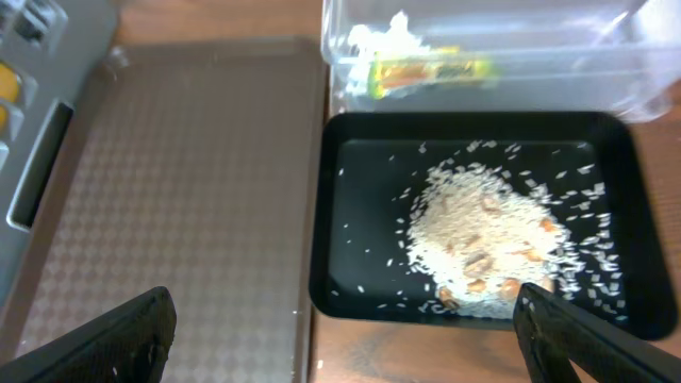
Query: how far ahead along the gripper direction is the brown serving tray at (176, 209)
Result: 24.5 centimetres.
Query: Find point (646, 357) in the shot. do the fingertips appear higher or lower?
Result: Higher.
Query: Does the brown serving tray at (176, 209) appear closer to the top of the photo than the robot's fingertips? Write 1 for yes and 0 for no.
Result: 1.
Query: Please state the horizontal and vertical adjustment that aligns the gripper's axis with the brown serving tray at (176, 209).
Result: 17.0 centimetres to the left / 9.6 centimetres down.
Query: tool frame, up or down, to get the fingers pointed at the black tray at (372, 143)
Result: Down.
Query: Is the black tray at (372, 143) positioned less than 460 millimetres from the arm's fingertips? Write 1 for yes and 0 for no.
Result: 1
